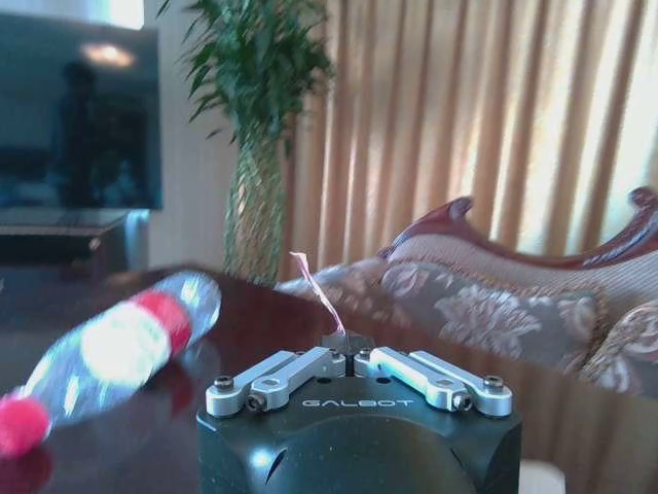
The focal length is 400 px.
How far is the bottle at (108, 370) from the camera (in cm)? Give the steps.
Real span ≈ 6.4 cm
Edges: (82, 324), (125, 400)
Apparent span = √((125 - 82)² + (400 - 324)²) = 87 px
Depth = focal length × real span / apparent span = 400 × 6.4 / 87 = 29.4 cm
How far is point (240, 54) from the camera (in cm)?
180.7
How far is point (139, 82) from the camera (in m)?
2.082
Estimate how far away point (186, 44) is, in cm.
249.9
